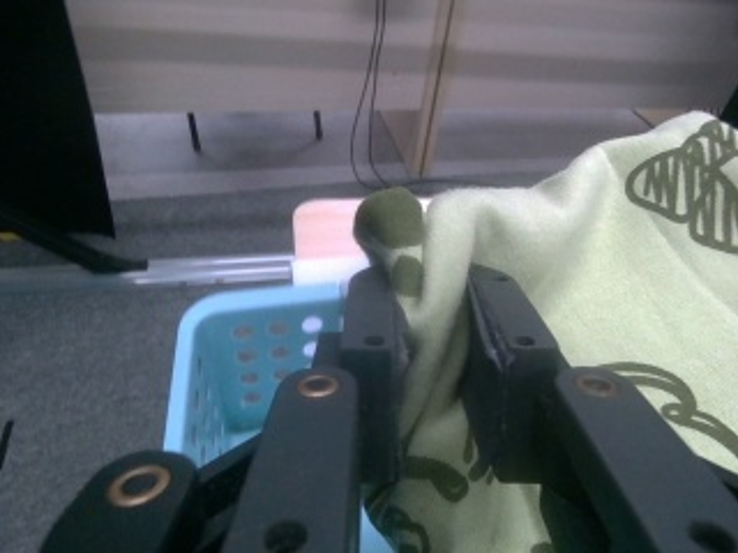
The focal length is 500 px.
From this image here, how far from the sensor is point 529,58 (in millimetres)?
1398

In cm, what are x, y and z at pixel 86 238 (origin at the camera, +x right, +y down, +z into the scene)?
(-63.1, -8.5, 112.3)

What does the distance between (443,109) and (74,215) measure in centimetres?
99.9

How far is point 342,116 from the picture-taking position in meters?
1.802

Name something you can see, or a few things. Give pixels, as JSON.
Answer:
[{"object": "cloth", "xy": [630, 312]}]

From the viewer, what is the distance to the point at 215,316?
205 millimetres

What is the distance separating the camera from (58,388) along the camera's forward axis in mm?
972

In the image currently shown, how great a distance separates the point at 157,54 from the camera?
1.163 meters

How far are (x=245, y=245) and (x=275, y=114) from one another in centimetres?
69.2

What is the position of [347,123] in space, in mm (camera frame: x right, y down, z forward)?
(-77, -547, 1779)

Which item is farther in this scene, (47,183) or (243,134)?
(243,134)

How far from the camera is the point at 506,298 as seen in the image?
0.090m

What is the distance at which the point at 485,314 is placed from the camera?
8.7cm

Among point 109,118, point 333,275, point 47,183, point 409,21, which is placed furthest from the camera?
point 109,118

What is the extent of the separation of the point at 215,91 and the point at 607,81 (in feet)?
3.762

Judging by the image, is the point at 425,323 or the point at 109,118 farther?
the point at 109,118

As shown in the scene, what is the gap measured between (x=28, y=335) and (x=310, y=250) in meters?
0.948

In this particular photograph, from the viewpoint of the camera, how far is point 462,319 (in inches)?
3.73
